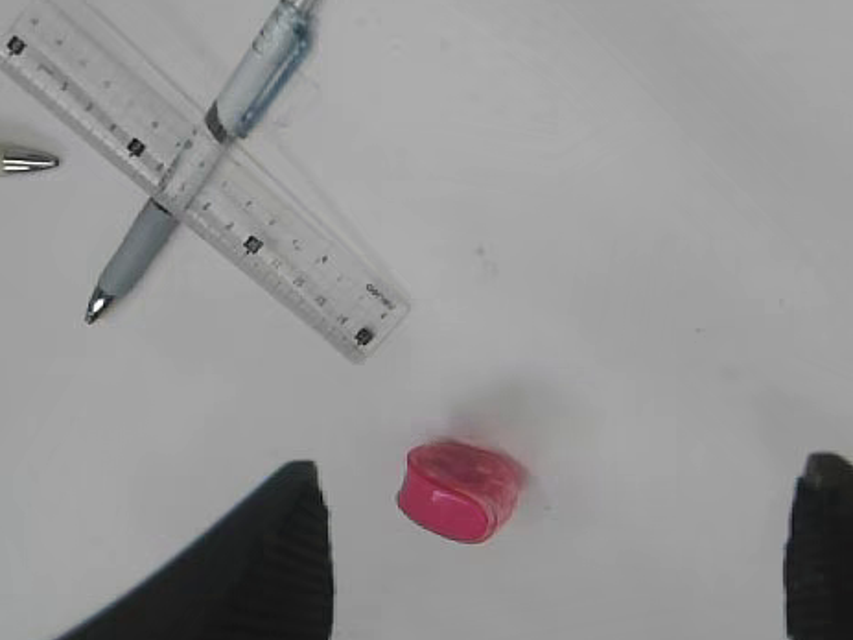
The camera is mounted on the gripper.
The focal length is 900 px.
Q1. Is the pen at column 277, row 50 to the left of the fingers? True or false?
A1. True.

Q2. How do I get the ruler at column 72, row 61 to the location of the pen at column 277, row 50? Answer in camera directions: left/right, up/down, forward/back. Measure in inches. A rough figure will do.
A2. 3 inches right; 0 inches up; 0 inches back.

